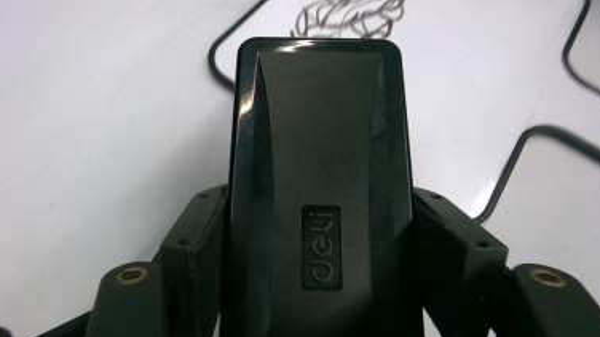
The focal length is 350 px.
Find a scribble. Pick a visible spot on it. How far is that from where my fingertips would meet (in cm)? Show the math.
Where the fingertips would meet: pixel (315, 213), depth ≈ 11.4 cm
Scribble: pixel (334, 18), depth ≈ 20.2 cm
Ahead = object depth − fingertip depth = 20.2 − 11.4 = 8.8 cm
Right of the fingertips ≈ 1.9 cm
Down from the fingertips ≈ -10.8 cm
Total distance = √(ahead² + right² + down²) = √(8.8² + 1.9² + (-10.8)²) = 14.1 cm
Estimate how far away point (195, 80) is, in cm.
18.4
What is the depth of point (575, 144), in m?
0.179
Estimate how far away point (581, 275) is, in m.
0.157
